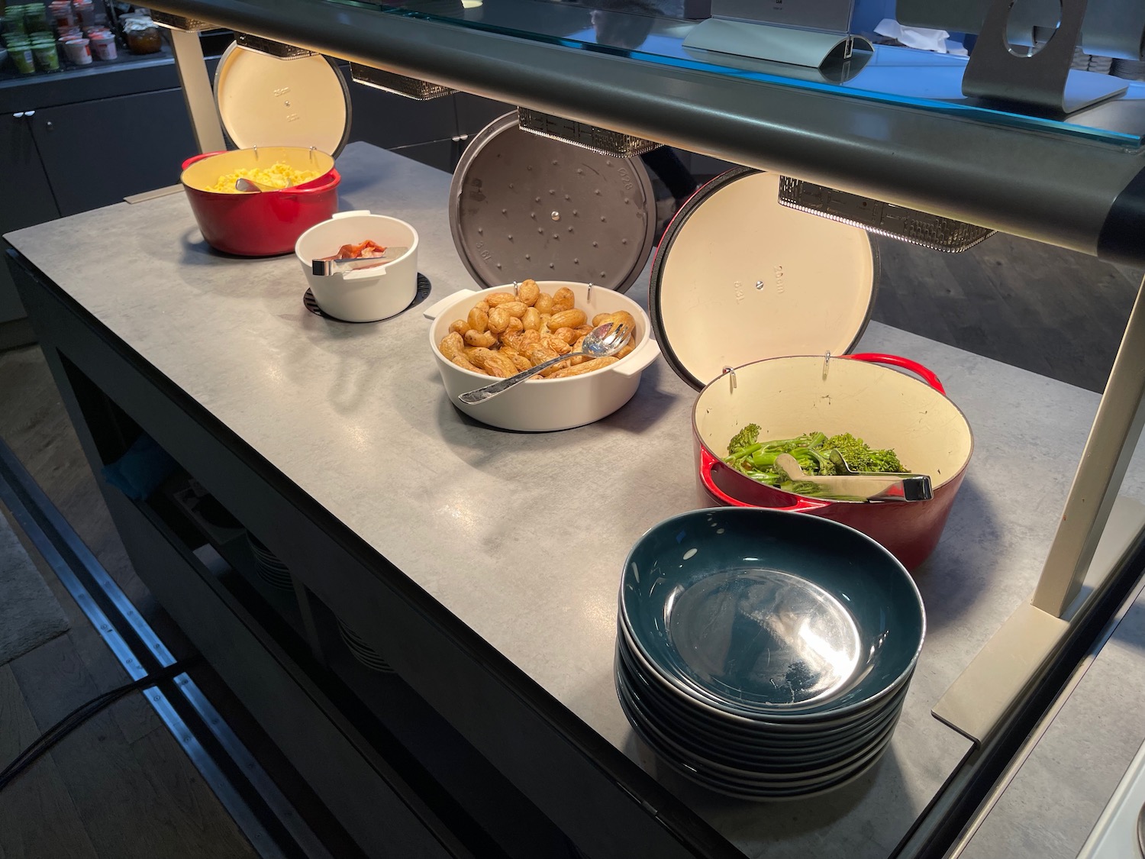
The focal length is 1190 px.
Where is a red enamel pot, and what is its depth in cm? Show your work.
Location: (831, 414)
Edge pixels: (696, 405), (964, 467)
Size in pixels = sqrt((964 - 696)^2 + (467 - 405)^2) = 275 px
True size ≈ 29.1 cm
Distance = focal length * true size / size in pixels = 1190 * 29.1 / 275 = 125.9 cm
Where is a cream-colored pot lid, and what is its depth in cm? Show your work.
Location: (756, 279)
Edge pixels: (650, 291), (877, 266)
Size in pixels = sqrt((877 - 650)^2 + (291 - 266)^2) = 228 px
True size ≈ 26.9 cm
Distance = focal length * true size / size in pixels = 1190 * 26.9 / 228 = 140.4 cm
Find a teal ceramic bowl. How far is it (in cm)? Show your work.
Location: (771, 613)
Edge pixels: (622, 583), (922, 643)
Size in pixels = sqrt((922 - 622)^2 + (643 - 583)^2) = 306 px
True size ≈ 26.7 cm
Distance = focal length * true size / size in pixels = 1190 * 26.7 / 306 = 103.8 cm
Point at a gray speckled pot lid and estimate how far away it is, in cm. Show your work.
Location: (549, 211)
Edge pixels: (451, 188), (653, 234)
Size in pixels = sqrt((653 - 451)^2 + (234 - 188)^2) = 207 px
True size ≈ 28.2 cm
Distance = focal length * true size / size in pixels = 1190 * 28.2 / 207 = 162.1 cm
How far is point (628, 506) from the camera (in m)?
1.300
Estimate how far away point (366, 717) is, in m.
1.579
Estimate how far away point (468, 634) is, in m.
1.179
